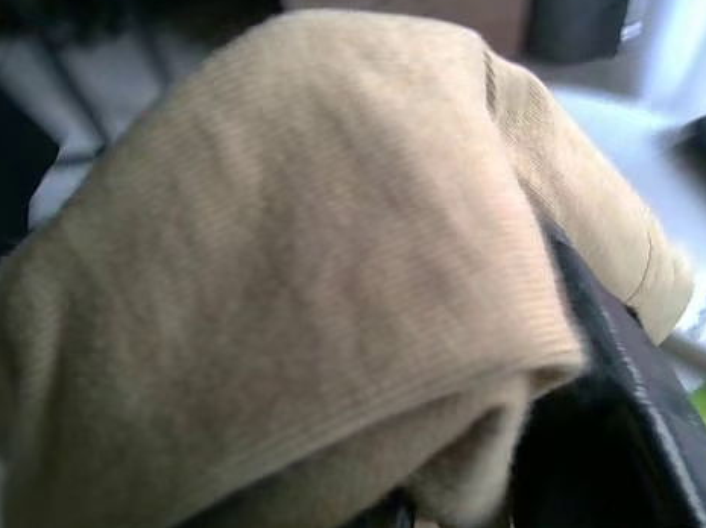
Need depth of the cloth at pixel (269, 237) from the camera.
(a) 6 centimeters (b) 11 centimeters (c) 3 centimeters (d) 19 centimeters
a
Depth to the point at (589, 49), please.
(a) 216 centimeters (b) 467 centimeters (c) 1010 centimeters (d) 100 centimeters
d
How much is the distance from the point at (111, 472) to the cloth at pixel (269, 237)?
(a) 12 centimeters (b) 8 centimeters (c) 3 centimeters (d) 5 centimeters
c
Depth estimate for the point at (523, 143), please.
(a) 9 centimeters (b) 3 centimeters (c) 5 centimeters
a
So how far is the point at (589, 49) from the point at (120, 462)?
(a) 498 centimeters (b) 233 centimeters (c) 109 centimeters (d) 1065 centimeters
c
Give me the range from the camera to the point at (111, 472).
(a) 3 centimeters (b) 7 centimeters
b
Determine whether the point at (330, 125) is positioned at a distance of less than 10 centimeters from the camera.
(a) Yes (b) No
a
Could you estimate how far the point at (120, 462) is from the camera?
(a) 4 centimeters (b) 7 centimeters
b
